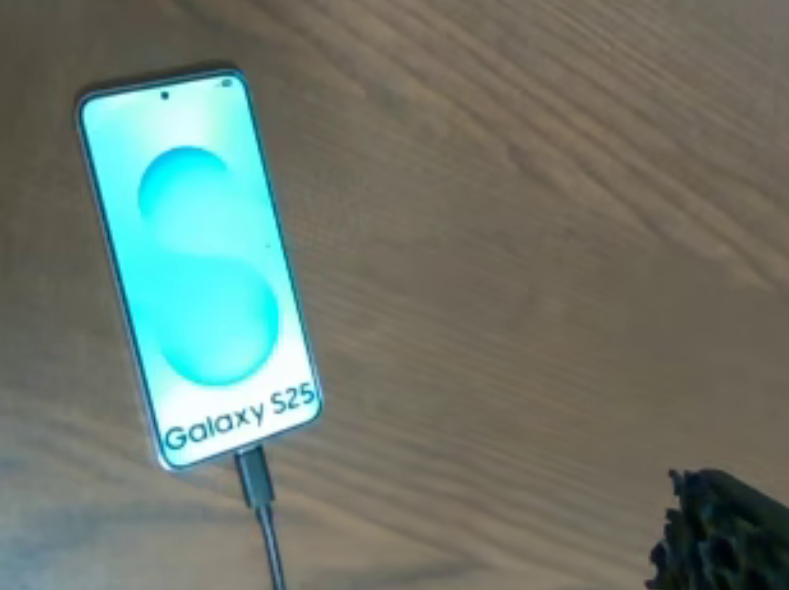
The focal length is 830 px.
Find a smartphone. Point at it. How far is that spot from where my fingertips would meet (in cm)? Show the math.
Where the fingertips would meet: at (282, 518), depth ~ 9.5 cm
Smartphone: at (167, 128), depth ~ 31.8 cm
Forward = object depth - fingertip depth = 31.8 - 9.5 = 22.3 cm
Right of the fingertips ~ -4.6 cm
Down from the fingertips ~ -7.0 cm
Straight-line distance = sqrt(forward**2 + right**2 + down**2) = sqrt(22.3**2 + (-4.6)**2 + (-7.0)**2) = 23.8 cm
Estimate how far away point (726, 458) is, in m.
0.451
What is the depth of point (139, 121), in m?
0.314
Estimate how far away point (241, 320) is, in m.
0.325
